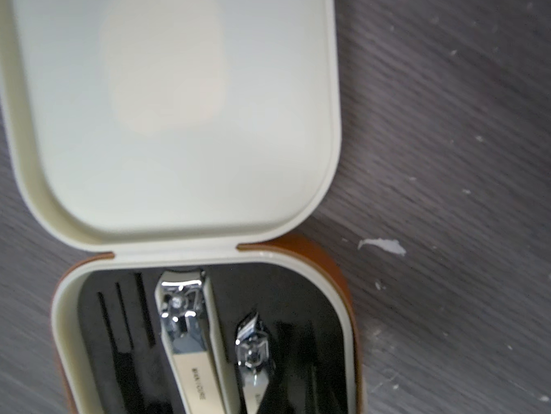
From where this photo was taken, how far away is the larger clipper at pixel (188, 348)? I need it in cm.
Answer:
9.4
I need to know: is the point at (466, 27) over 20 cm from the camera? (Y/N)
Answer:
N
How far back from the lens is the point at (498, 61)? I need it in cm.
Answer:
7.3
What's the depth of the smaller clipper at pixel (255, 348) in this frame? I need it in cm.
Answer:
9.2
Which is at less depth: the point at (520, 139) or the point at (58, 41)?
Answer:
point at (520, 139)
